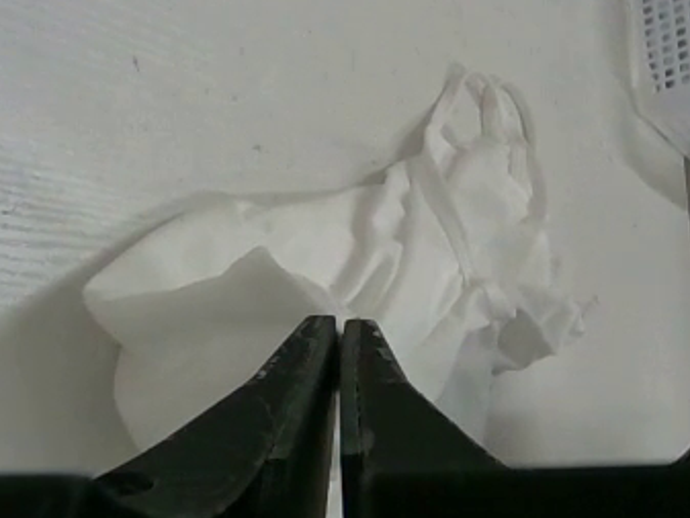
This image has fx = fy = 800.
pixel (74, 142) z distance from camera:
23cm
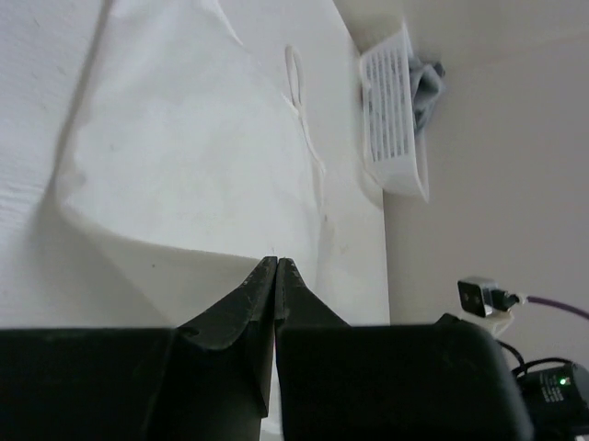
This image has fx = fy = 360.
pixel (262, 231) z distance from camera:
37cm
